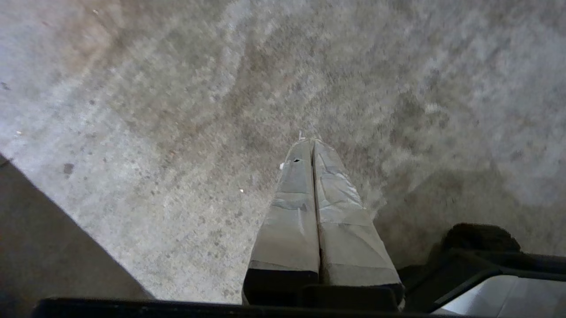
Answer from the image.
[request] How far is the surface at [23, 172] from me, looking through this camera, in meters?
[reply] About 0.551 m.
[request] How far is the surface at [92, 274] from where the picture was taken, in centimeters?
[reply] About 56.7 cm.
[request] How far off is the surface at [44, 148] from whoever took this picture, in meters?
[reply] About 0.547 m.
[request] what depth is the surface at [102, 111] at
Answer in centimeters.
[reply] About 54.0 cm.
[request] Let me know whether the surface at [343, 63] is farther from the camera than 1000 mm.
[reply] No.
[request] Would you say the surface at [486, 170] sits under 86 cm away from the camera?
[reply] Yes.
